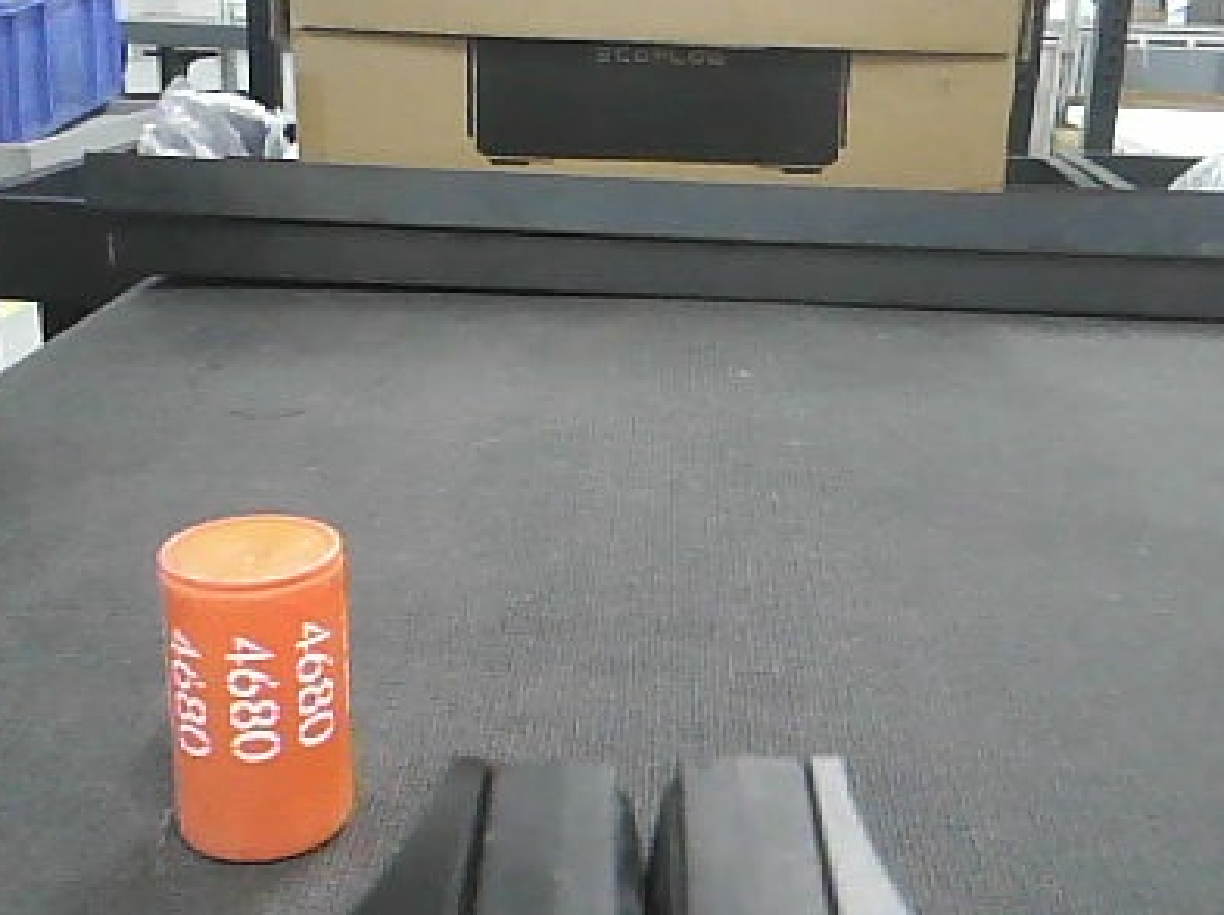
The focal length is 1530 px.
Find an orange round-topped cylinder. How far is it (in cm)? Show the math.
Position in the image: (256, 586)
Opposite edges: (247, 514), (273, 856)
Apparent size = sqrt((273 - 247)**2 + (856 - 514)**2) = 343 px
Physical size ~ 8.6 cm
Distance from the camera = focal length * physical size / apparent size = 1530 * 8.6 / 343 = 38.4 cm
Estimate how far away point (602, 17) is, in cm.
93.9
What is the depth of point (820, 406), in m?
0.77
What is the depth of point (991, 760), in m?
0.45
